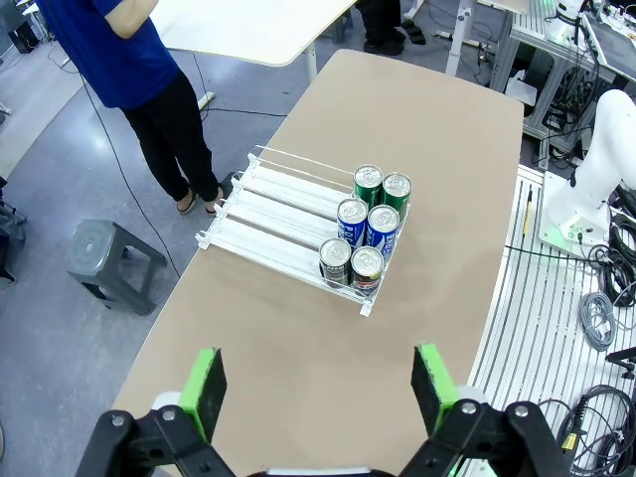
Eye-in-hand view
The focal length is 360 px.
Before the grasp: does the green can located at 368,176 fit within a 0.85 inches grip aperture?
=> No.
Before the grasp: does the blue beverage can located at 352,209 fit within a 0.7 inches grip aperture?
=> No.
What's the camera depth reading for the blue beverage can located at 352,209 (inches)? Round it.
=> 23
